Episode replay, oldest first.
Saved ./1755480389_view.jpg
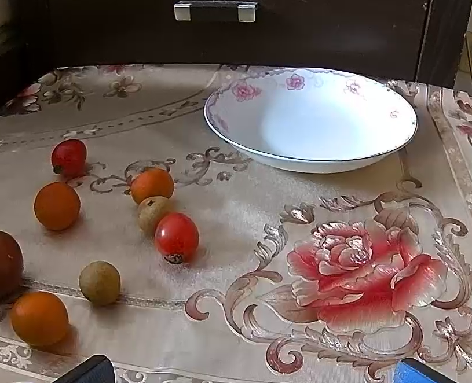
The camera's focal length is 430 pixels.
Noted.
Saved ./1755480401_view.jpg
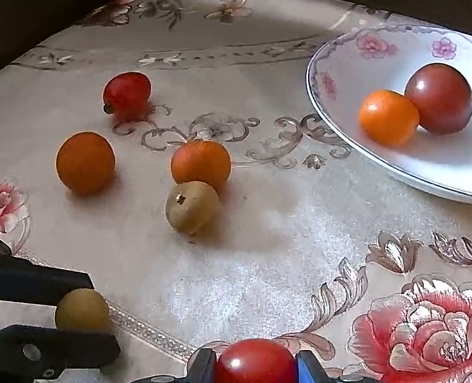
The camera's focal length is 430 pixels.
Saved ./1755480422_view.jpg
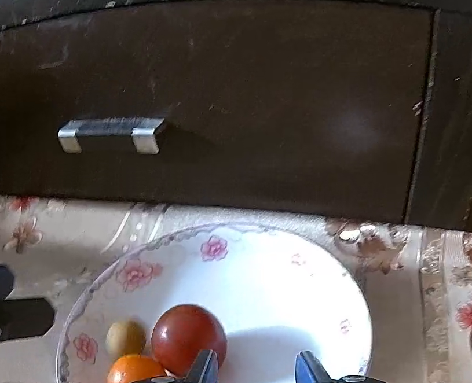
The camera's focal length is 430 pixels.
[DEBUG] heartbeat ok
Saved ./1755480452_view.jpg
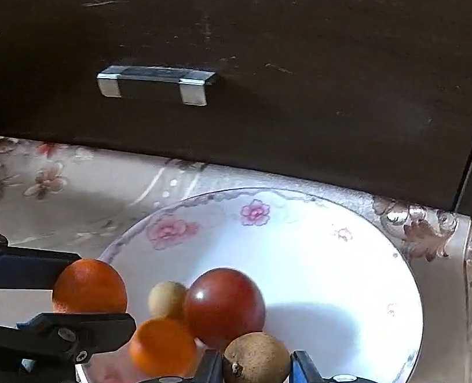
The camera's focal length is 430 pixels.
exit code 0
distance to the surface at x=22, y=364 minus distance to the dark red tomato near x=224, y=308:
-90 mm
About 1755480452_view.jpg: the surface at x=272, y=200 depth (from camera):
285 mm
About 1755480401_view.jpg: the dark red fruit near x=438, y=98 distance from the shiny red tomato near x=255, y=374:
184 mm
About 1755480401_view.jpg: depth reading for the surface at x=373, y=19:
344 mm
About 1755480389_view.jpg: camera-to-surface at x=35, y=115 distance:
456 mm
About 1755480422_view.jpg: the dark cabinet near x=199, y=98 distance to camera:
304 mm
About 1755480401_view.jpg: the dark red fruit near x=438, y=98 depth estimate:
223 mm
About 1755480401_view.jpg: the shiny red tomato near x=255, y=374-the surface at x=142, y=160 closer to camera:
the shiny red tomato near x=255, y=374
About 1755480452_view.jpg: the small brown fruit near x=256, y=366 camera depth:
125 mm
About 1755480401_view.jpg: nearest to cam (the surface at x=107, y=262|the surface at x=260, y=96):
the surface at x=107, y=262
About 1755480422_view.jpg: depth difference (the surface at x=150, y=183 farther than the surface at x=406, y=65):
108 mm
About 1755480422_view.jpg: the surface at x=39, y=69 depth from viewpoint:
326 mm
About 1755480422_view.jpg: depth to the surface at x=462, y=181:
273 mm
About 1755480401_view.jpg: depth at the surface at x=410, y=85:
237 mm
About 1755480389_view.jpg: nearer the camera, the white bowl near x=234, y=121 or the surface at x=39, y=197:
the surface at x=39, y=197
